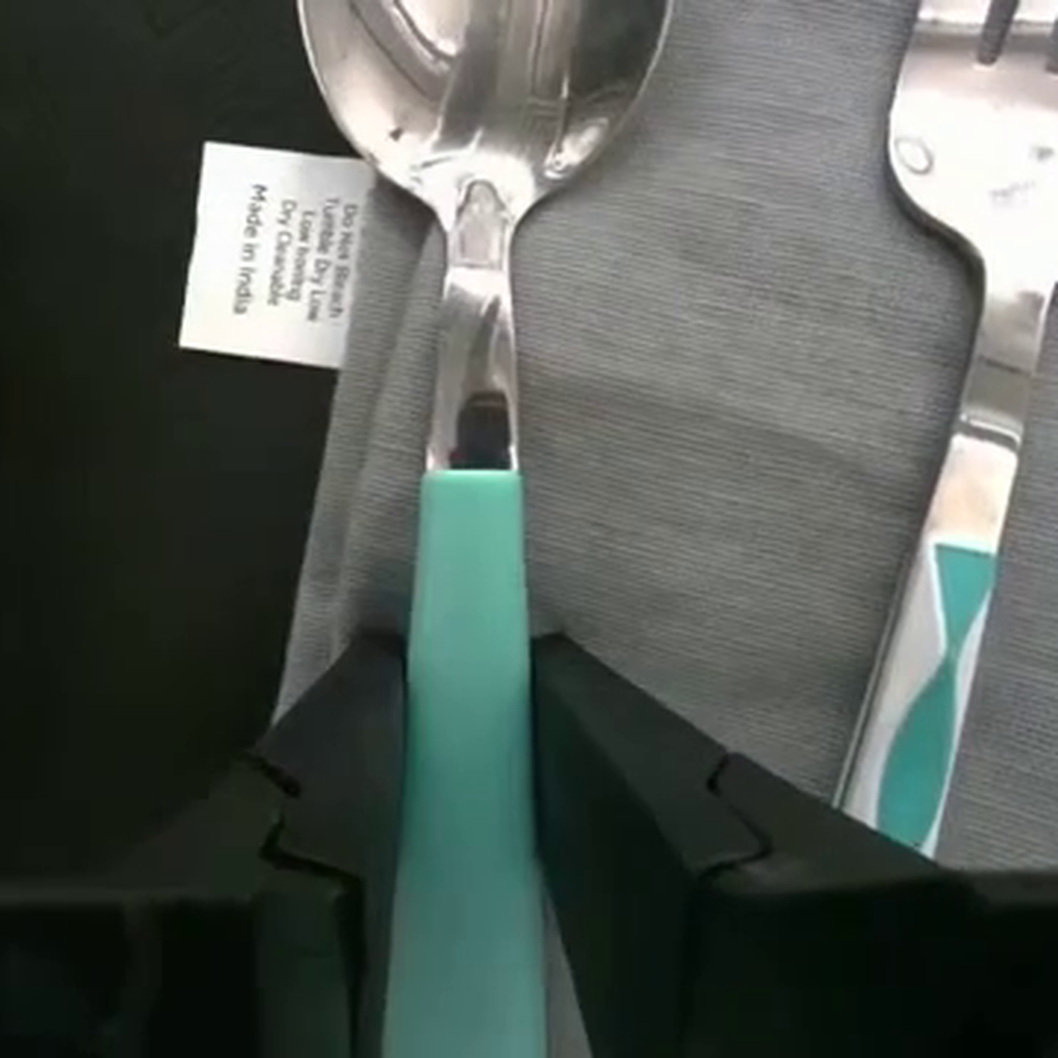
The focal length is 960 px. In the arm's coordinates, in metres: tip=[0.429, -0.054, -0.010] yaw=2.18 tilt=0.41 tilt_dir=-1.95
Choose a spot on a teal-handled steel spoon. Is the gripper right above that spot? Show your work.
Teal-handled steel spoon: pixel (468, 530)
Going straight down, the gripper lands at: (483, 686)
Offset right in the picture ≈ 0.000 m
Offset up in the picture ≈ 0.018 m
Picture right, in the arm's axes = (cos(yaw), sin(yaw)) = (cos(2.18), sin(2.18)) = (-0.572, 0.820)
Picture up, in the arm's axes = (-sin(yaw), cos(yaw)) = (-0.820, -0.572)
Move = offset right × picture right + offset up × picture up = 0.000 × (-0.572, 0.820) + 0.018 × (-0.820, -0.572) = (-0.015, -0.010) m
Target = tip + move = (0.429, -0.054) + (-0.015, -0.010) = (0.414, -0.064) m
Distance to move = √((-0.015)² + (-0.010)²) = 0.018 m
Lined up (within 0.02 m)? 0.018 < 0.02, so yes
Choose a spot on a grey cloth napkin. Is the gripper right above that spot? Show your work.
Grey cloth napkin: pixel (721, 442)
Going straight down, the gripper lands at: (483, 686)
Offset right in the picture ≈ 0.025 m
Offset up in the picture ≈ 0.027 m
Picture right, in the arm's axes = (cos(yaw), sin(yaw)) = (cos(2.18), sin(2.18)) = (-0.572, 0.820)
Picture up, in the arm's axes = (-sin(yaw), cos(yaw)) = (-0.820, -0.572)
Move = offset right × picture right + offset up × picture up = 0.025 × (-0.572, 0.820) + 0.027 × (-0.820, -0.572) = (-0.036, 0.005) m
Target = tip + move = (0.429, -0.054) + (-0.036, 0.005) = (0.393, -0.049) m
Distance to move = √((-0.036)² + 0.005²) = 0.036 m
Lined up (within 0.02 m)? 0.036 ≥ 0.02, so no
